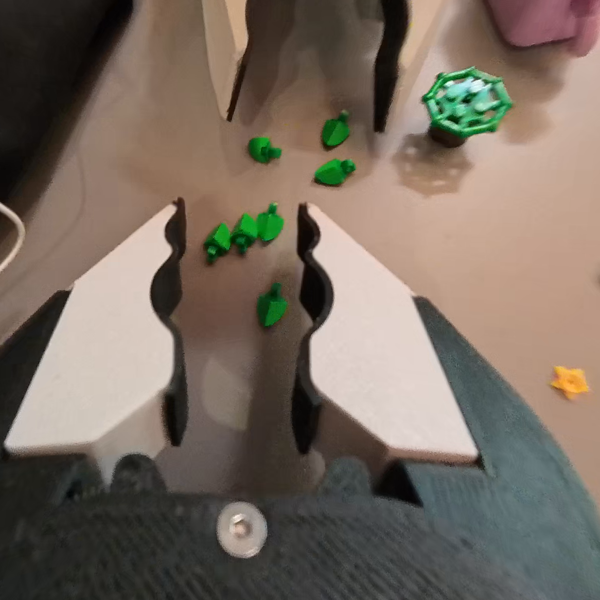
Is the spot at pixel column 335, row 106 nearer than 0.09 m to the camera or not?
Nope.

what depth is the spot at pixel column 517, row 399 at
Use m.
0.079

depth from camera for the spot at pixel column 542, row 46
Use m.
0.177

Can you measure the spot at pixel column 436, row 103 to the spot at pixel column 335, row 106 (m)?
0.042

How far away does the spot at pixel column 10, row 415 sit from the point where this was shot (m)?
0.064

